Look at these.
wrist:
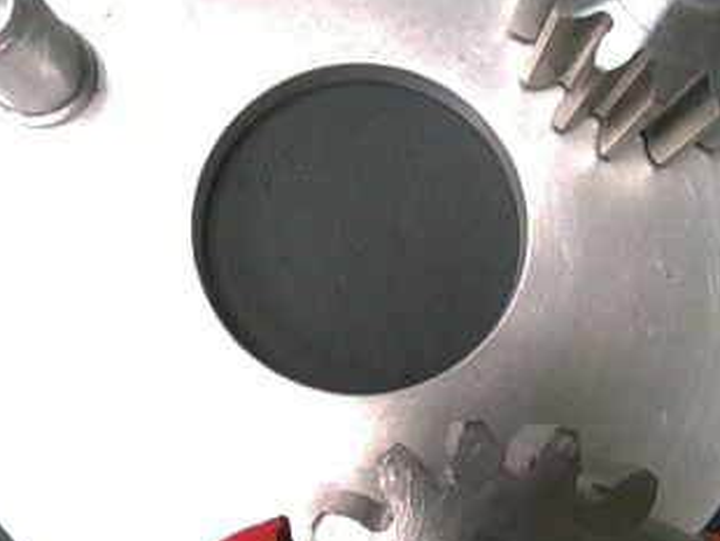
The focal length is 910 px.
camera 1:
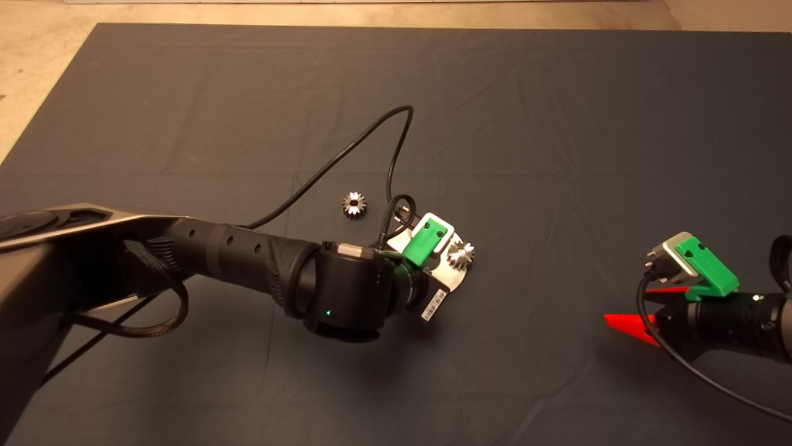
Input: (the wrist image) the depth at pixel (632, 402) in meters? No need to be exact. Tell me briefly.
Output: Around 0.13 m.
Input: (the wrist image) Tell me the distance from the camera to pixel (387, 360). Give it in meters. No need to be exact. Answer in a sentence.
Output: It's roughly 0.14 m from the lens.
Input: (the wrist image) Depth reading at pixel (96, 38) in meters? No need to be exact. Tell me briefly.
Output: Depth: 0.14 m.
